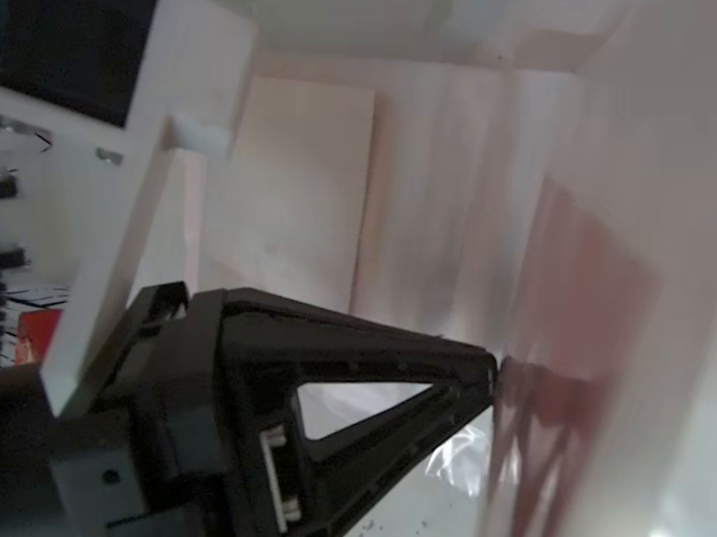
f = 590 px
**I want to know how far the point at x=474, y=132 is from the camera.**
About 216 mm

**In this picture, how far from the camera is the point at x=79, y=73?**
About 141 mm

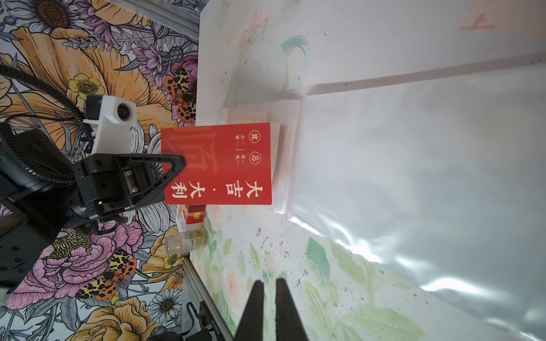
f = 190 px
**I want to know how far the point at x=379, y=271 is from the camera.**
About 179 mm

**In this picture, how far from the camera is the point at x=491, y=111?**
About 118 mm

